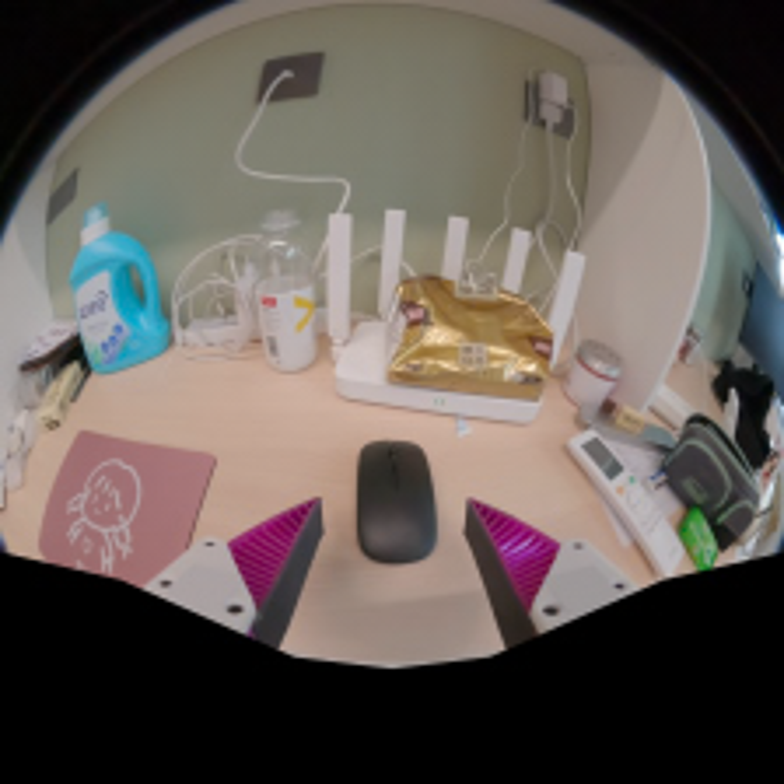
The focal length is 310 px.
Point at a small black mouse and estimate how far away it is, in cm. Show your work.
Position in the image: (397, 505)
Opposite edges: (358, 502), (432, 502)
Size in pixels = 432 - 358 = 74 px
Actual size ≈ 5.2 cm
Depth = focal length · actual size / size in pixels = 310 · 5.2 / 74 = 21.8 cm
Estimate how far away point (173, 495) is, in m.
0.206
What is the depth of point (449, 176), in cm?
34.0
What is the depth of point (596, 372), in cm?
30.5
